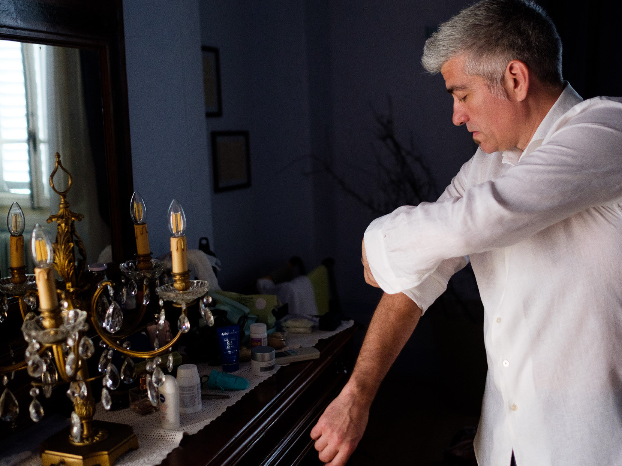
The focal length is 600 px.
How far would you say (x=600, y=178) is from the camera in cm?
106

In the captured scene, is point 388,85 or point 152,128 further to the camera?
point 388,85

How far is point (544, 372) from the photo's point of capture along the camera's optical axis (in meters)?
1.21

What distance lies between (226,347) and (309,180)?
2.46 meters

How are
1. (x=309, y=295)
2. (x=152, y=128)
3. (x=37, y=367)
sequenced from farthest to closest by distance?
(x=309, y=295) → (x=152, y=128) → (x=37, y=367)

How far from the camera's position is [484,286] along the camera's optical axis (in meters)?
1.38

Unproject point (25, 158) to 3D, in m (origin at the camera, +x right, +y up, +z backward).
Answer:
(-0.76, 0.20, -1.60)

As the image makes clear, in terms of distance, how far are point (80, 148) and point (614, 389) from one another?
1.53 metres

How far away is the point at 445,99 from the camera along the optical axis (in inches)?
153

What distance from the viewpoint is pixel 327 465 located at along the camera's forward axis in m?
1.25

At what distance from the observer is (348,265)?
4.32m

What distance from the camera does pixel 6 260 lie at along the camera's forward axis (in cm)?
155

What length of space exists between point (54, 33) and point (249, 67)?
2.09m

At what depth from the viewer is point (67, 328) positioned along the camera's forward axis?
1.05 m

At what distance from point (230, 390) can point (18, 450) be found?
21.6 inches

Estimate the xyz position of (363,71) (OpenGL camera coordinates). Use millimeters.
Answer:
(359, 1098, -4068)

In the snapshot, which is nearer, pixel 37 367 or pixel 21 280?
pixel 37 367

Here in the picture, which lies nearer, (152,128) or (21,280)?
(21,280)

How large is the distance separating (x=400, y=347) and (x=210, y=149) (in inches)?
84.3

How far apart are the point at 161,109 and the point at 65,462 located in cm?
135

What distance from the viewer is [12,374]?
1351 millimetres

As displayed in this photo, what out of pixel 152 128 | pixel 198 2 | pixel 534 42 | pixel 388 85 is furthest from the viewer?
pixel 388 85

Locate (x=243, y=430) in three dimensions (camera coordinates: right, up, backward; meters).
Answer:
(-0.17, -0.49, -1.49)
